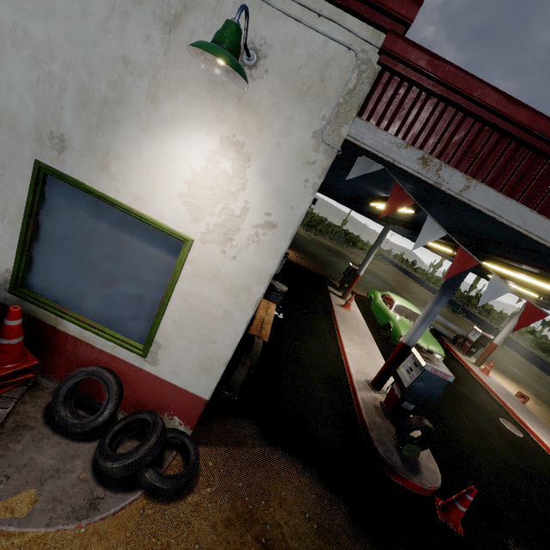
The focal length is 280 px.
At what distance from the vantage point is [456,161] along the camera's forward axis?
242 cm

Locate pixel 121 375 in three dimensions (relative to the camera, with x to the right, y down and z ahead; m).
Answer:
(-1.88, 1.24, 3.37)

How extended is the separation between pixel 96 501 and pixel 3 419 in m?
1.26

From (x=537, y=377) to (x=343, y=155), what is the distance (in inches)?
913

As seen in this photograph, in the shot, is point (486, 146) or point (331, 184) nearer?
point (486, 146)

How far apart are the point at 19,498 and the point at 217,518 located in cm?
187

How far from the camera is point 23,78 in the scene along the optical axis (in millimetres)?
2549

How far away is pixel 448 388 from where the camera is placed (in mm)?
9547

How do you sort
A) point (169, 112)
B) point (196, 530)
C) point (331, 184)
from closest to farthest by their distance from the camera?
point (169, 112) → point (196, 530) → point (331, 184)

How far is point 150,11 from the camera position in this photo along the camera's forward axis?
7.58ft

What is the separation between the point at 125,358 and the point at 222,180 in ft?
7.87

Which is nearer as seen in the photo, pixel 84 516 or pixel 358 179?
pixel 84 516

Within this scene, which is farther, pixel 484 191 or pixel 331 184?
pixel 331 184

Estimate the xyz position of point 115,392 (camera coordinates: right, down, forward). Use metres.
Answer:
(-1.82, 1.34, 3.14)

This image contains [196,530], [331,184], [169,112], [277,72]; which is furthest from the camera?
[331,184]

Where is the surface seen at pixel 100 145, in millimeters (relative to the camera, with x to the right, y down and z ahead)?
(-1676, -1246, 2648)

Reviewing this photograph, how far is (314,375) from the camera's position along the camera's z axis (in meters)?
6.37

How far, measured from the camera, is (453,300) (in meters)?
46.2

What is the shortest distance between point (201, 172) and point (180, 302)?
4.56 ft

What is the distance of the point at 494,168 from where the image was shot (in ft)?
7.89

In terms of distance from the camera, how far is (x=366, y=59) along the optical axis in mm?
2262

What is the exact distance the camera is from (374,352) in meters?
8.73

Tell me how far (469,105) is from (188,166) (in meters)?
2.46
